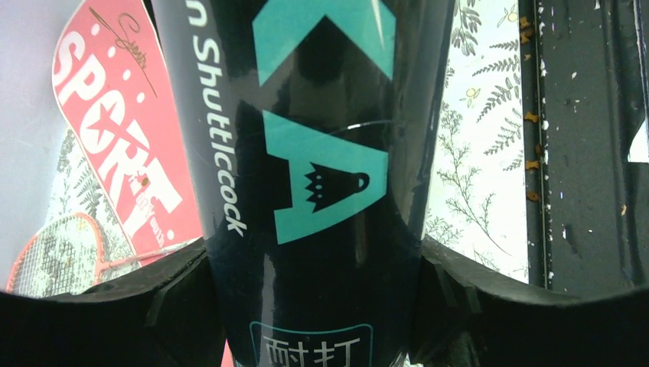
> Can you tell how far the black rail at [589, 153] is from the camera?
0.237 meters.
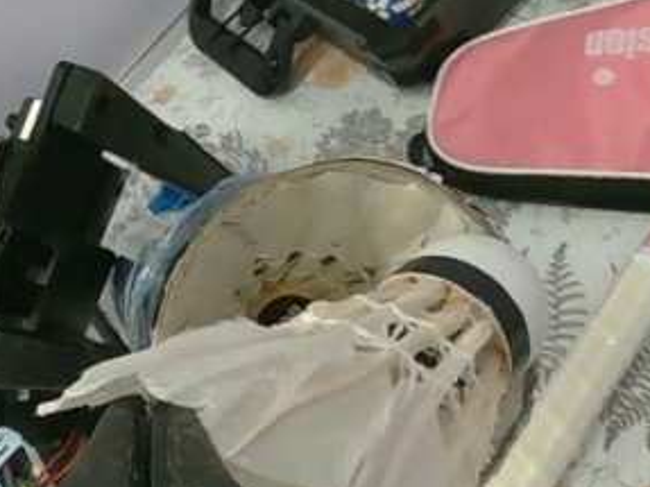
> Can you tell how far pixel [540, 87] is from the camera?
0.567 meters.
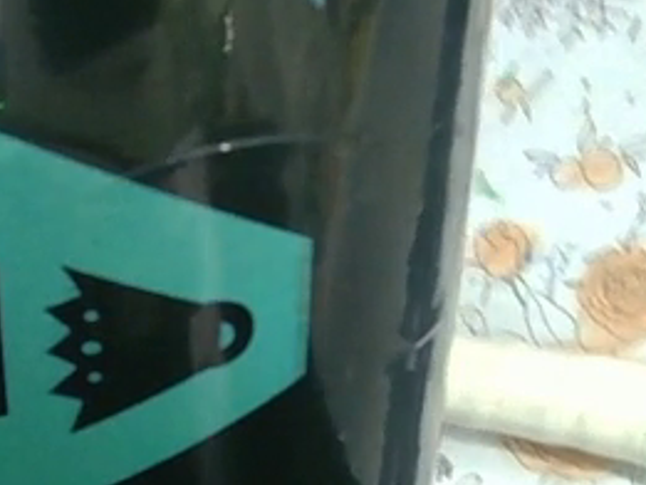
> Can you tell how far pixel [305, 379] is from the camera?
0.070 meters.
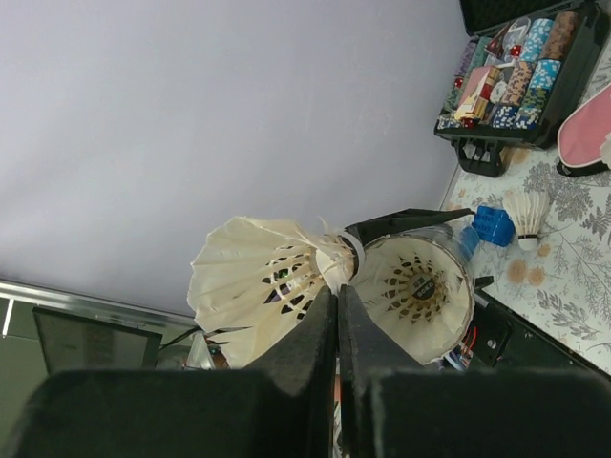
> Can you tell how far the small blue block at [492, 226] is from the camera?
0.636 meters.
